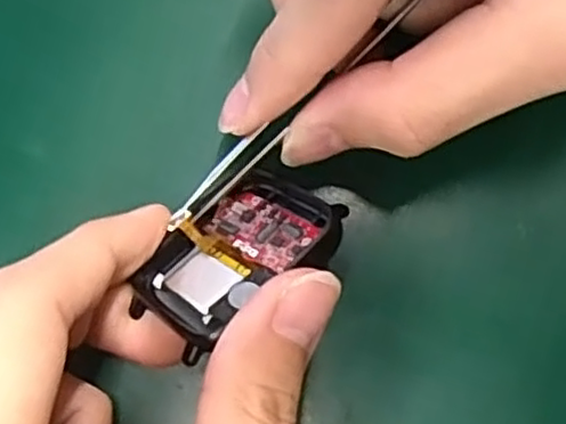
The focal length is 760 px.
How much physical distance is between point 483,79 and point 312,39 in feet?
0.12

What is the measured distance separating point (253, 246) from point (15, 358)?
6.1 centimetres

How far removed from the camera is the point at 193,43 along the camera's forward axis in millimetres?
202

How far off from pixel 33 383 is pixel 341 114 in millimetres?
82

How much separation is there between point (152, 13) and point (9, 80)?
0.04 m

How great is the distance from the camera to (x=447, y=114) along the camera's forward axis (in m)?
0.16

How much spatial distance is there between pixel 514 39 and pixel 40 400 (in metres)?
0.11

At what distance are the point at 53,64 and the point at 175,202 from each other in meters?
0.05

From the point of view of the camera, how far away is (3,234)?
18.7 centimetres

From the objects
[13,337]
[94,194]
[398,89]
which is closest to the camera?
[13,337]

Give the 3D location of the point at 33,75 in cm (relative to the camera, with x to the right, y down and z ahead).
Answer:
(-6.6, -3.6, 20.0)

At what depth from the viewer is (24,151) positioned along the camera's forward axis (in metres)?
0.19

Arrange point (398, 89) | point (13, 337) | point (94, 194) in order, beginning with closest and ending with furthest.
point (13, 337)
point (398, 89)
point (94, 194)

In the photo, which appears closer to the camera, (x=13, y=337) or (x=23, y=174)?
(x=13, y=337)

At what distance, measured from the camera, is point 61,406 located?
17.0cm

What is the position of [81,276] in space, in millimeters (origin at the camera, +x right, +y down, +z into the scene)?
(-40, 13, 151)

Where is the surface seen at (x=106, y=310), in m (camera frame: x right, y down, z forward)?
(-0.040, 0.022, 0.173)

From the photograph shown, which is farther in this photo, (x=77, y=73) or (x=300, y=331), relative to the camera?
(x=77, y=73)

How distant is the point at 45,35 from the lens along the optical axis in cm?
20.2

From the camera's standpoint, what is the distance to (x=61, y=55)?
201 mm

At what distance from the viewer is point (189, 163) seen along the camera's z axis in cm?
19.2

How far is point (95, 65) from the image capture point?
0.660ft

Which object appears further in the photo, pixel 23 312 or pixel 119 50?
pixel 119 50
